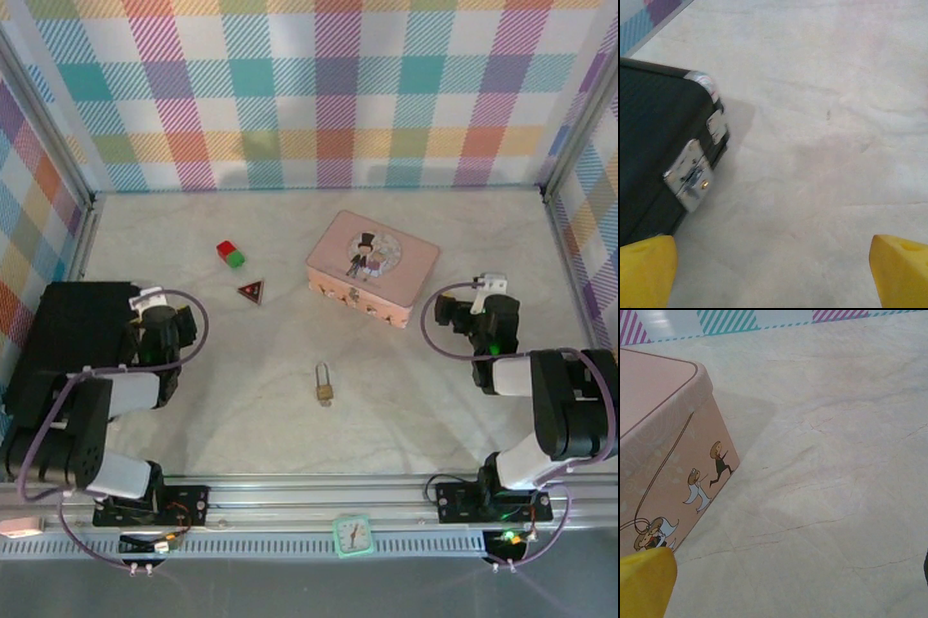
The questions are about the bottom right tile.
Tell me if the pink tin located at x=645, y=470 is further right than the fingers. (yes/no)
no
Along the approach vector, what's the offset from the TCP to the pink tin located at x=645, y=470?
about 0.046 metres
